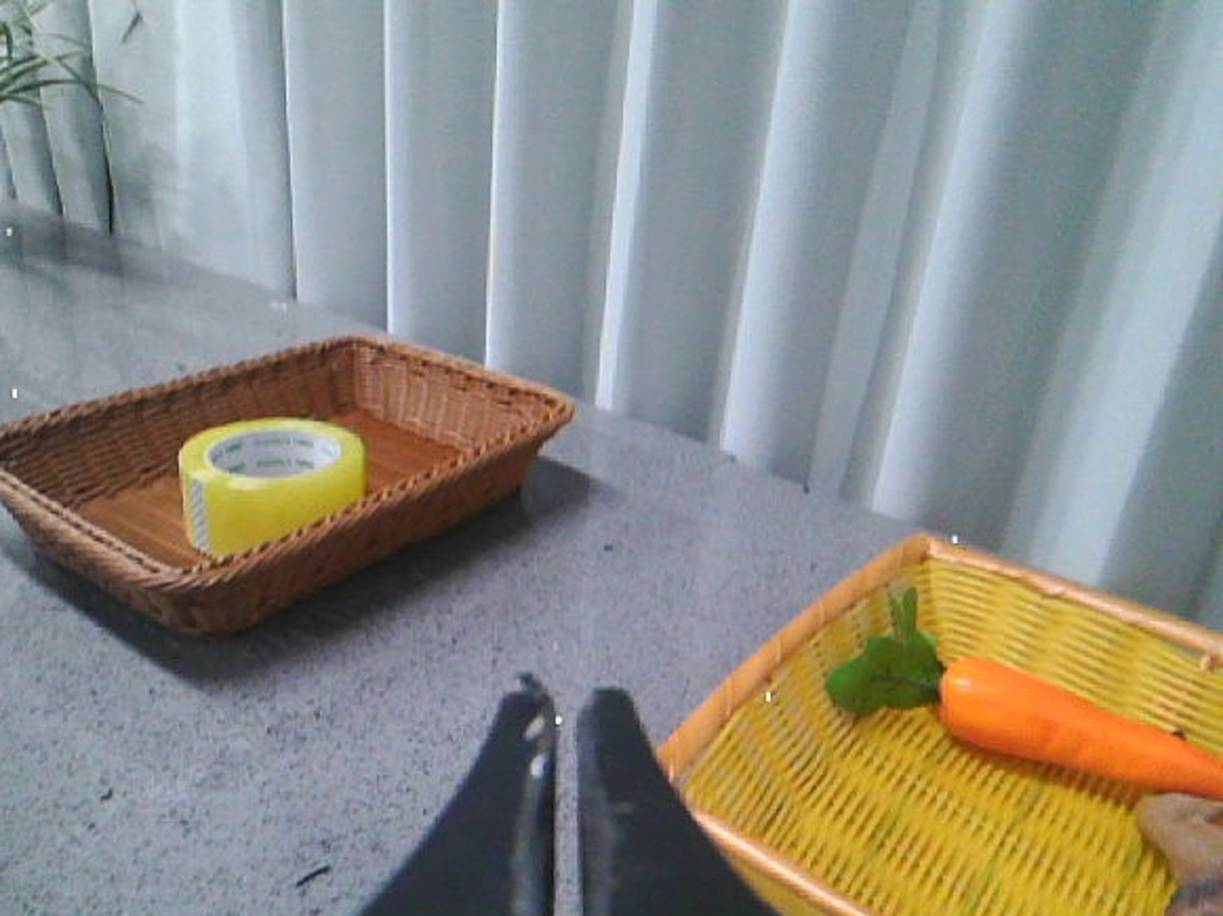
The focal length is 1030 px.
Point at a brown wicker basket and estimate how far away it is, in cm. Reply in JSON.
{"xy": [453, 430], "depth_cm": 78.8}
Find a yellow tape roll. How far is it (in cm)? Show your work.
Location: (247, 489)
Edges: (183, 498), (365, 461)
Size in pixels = sqrt((365 - 183)^2 + (498 - 461)^2) = 186 px
True size: about 10.8 cm
Distance from the camera = focal length * true size / size in pixels = 1030 * 10.8 / 186 = 59.8 cm
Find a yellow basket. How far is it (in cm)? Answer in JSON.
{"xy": [973, 879], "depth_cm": 43.4}
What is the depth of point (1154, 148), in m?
0.617
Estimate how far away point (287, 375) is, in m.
0.793
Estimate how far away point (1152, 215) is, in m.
0.621
